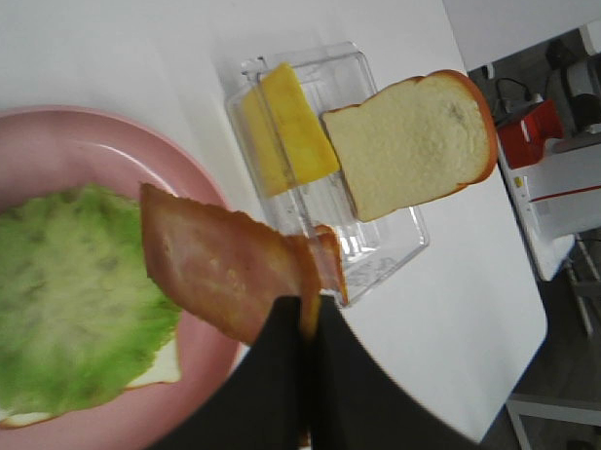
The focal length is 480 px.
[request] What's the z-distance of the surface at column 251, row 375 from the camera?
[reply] 8.3 cm
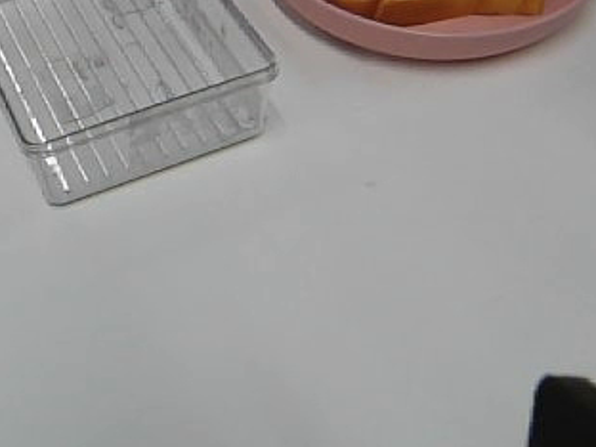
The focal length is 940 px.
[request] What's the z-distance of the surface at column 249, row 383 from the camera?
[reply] 40.4 cm
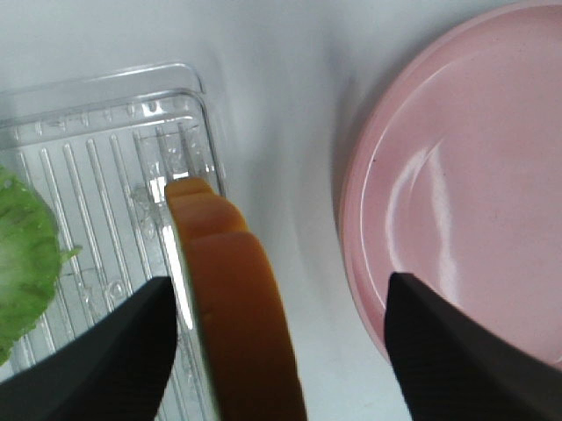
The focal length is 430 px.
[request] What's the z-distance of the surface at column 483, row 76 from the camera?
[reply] 22.1 cm
